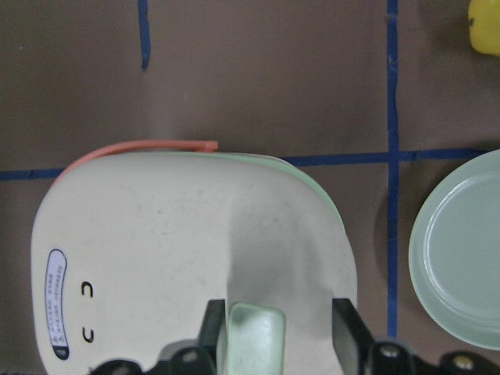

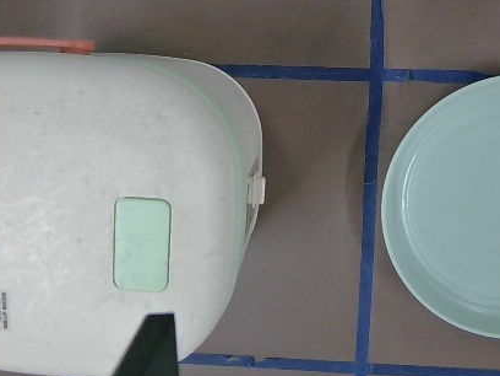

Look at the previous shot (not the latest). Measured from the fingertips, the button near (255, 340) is 0.015 meters away.
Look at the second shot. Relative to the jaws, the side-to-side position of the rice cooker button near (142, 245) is 0.089 meters left.
